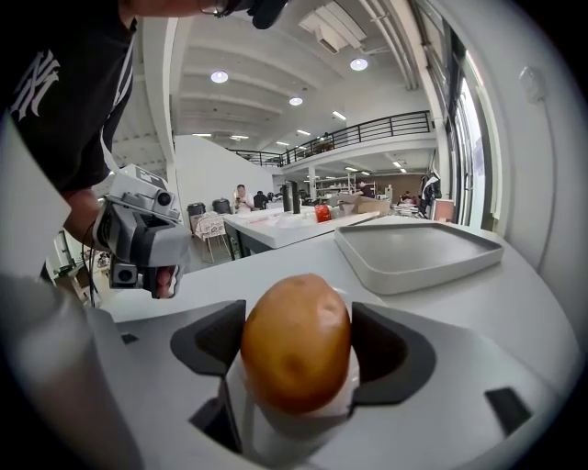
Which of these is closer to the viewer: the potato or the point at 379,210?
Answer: potato
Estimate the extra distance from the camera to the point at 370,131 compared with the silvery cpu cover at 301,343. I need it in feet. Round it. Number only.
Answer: Not in frame.
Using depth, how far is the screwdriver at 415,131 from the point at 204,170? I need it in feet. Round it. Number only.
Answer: Not found.
